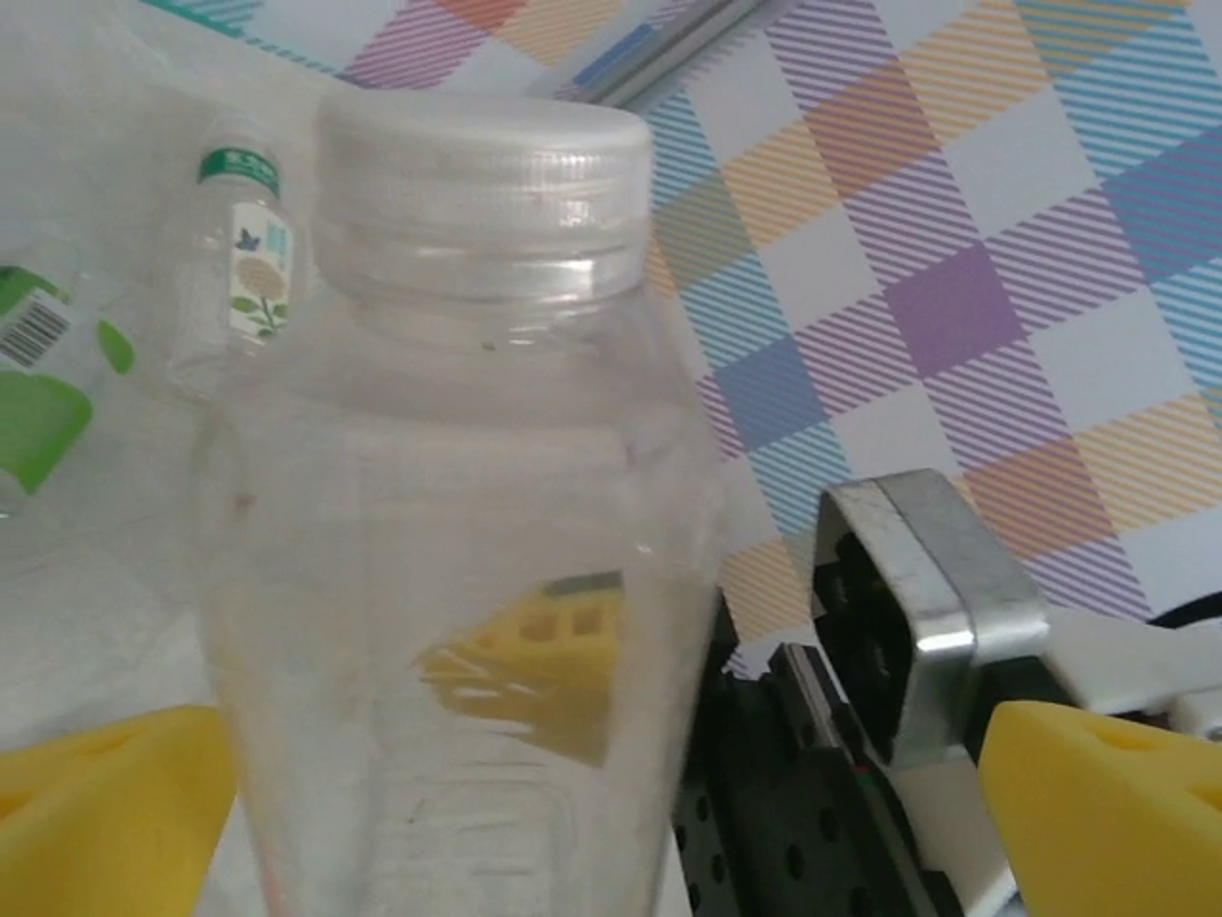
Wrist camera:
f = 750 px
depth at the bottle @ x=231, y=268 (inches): 13
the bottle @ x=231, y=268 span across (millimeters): 71
